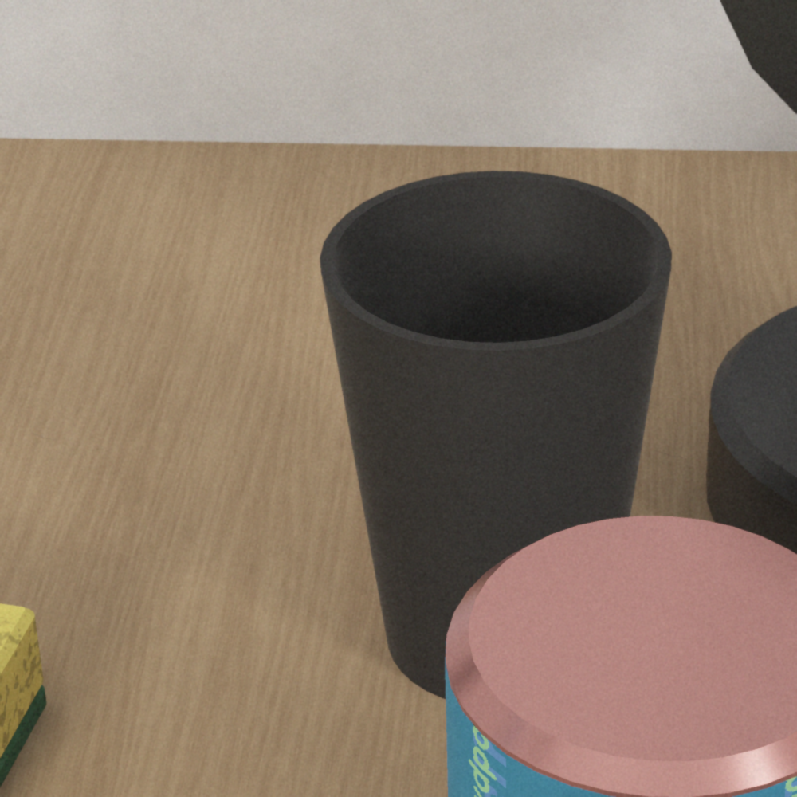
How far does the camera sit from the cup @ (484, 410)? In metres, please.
Close to 0.525 meters.

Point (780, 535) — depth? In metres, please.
The camera is 0.601 meters from point (780, 535).

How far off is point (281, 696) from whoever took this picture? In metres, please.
Somewhere near 0.587 meters.

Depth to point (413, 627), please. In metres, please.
0.577 meters.

